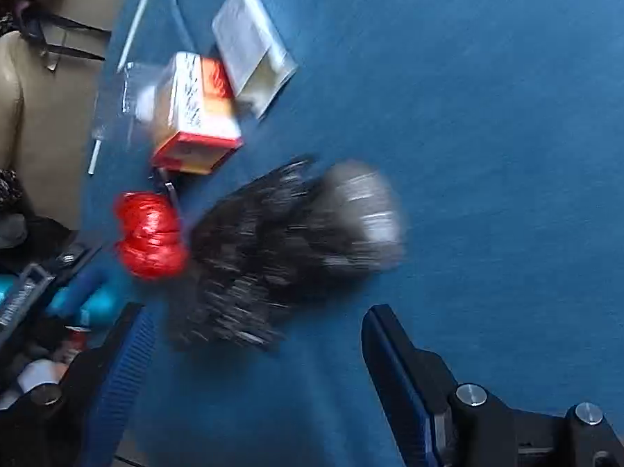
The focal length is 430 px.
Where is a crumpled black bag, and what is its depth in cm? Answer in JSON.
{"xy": [289, 243], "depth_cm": 22.8}
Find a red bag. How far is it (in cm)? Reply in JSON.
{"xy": [150, 236], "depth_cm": 35.8}
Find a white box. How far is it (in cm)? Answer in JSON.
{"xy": [254, 49], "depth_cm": 29.5}
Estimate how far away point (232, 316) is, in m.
0.260
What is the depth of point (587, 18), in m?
0.124
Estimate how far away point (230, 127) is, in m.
0.322
